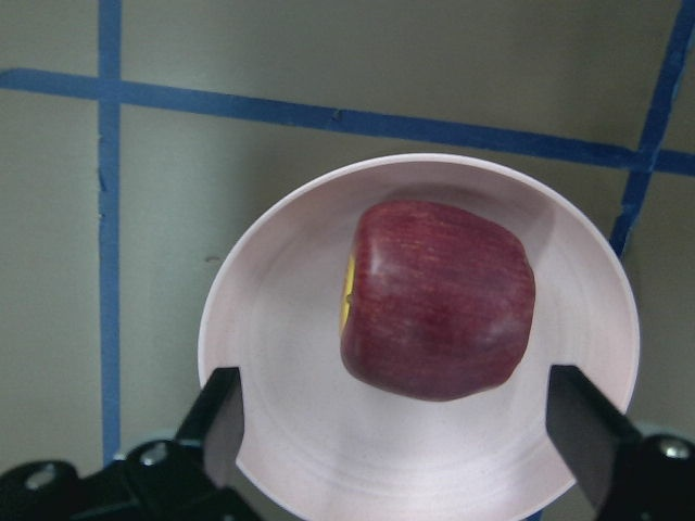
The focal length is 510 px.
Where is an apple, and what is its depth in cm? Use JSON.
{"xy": [440, 292], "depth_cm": 16.5}
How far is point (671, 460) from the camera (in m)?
0.093
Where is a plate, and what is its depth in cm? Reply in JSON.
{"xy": [339, 449], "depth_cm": 26.4}
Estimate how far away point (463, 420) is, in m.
0.260
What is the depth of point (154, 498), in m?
0.085
